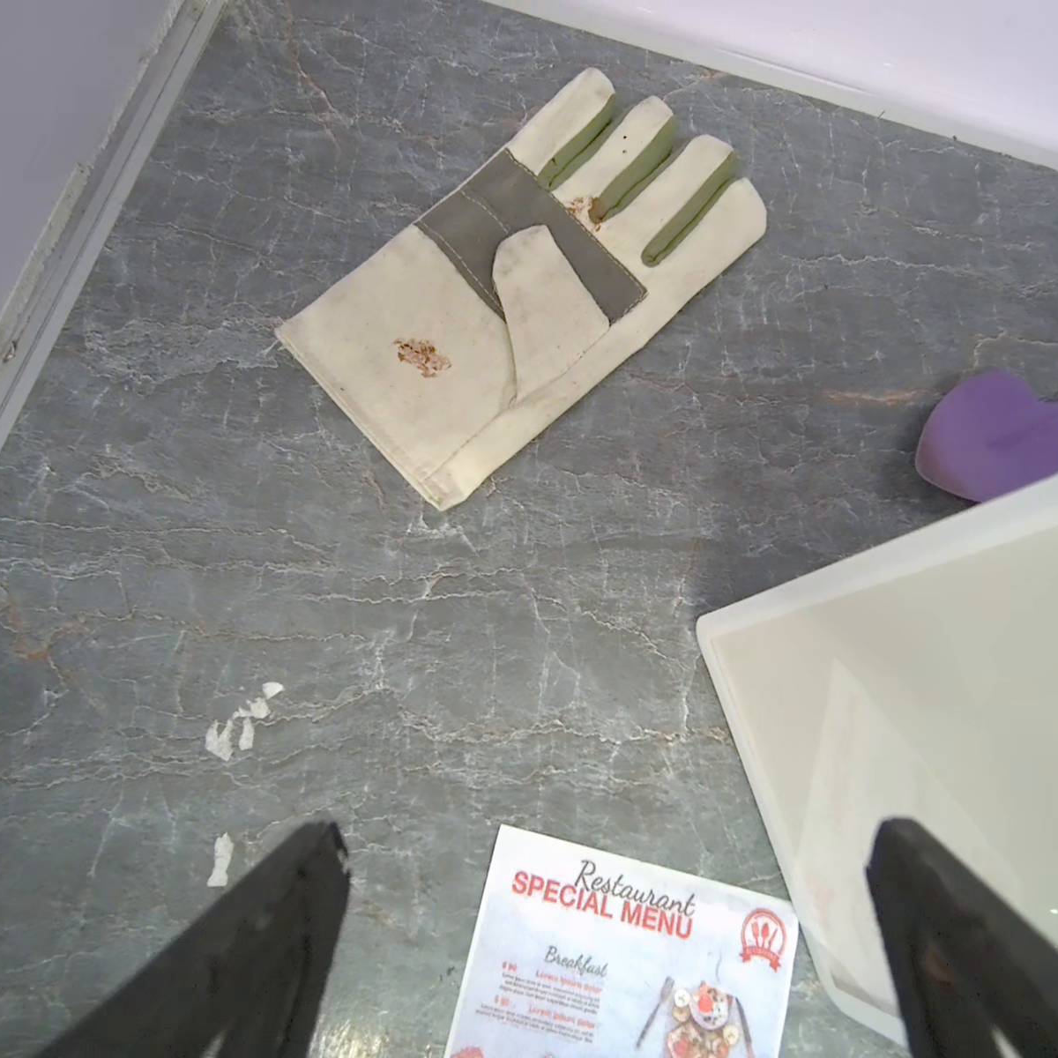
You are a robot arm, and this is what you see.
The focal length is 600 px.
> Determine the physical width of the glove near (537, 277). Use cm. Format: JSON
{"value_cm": 13.2}
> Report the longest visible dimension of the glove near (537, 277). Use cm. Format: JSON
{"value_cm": 24.9}
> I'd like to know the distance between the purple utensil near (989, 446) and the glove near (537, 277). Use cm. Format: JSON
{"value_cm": 26.2}
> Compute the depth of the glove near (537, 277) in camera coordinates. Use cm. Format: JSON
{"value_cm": 32.7}
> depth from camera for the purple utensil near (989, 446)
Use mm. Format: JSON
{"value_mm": 325}
